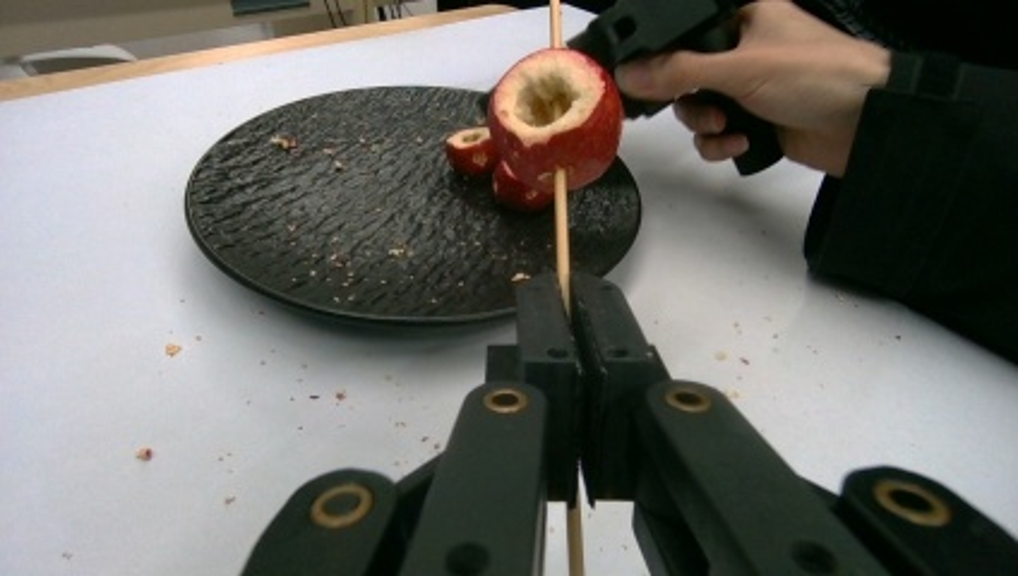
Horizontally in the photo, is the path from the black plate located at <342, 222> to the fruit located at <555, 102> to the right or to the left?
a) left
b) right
b

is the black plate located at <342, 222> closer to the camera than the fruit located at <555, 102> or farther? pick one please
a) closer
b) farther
b

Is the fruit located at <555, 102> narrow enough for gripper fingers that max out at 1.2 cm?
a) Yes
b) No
b

